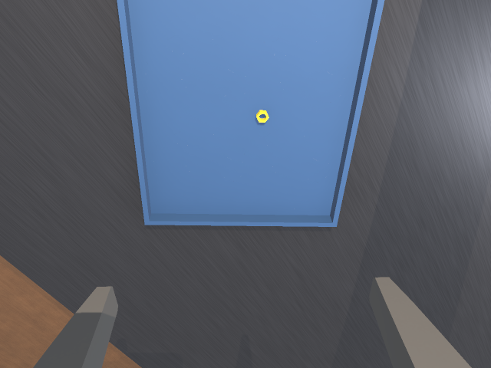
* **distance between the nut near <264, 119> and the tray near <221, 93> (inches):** 1.7
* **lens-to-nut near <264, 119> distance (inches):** 13.8
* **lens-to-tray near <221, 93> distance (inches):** 13.4
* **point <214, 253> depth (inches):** 17.4
